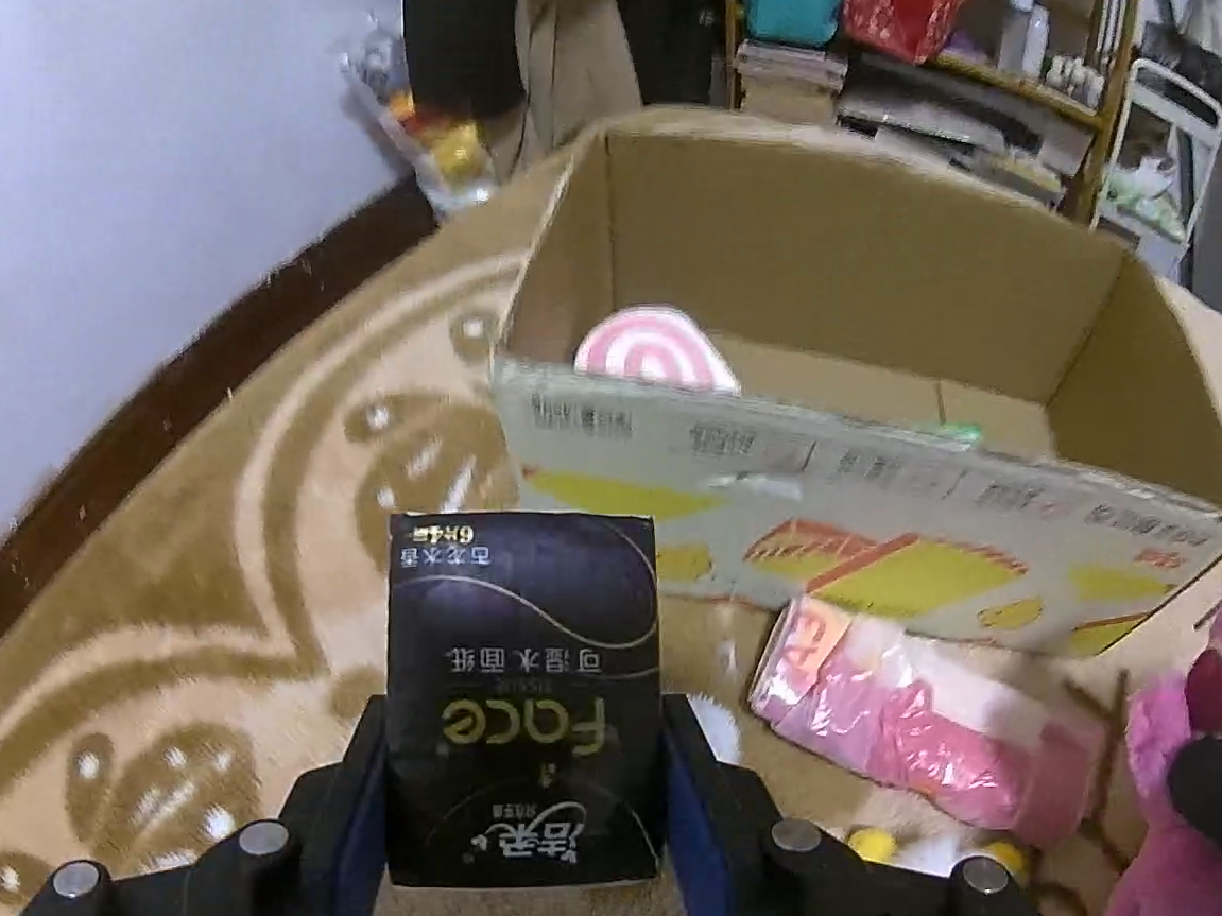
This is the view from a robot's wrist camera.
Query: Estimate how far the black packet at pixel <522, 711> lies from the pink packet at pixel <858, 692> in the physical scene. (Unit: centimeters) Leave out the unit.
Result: 13.2
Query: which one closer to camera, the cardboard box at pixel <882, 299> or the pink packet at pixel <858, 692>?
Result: pink packet
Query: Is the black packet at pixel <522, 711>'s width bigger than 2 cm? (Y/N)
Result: Y
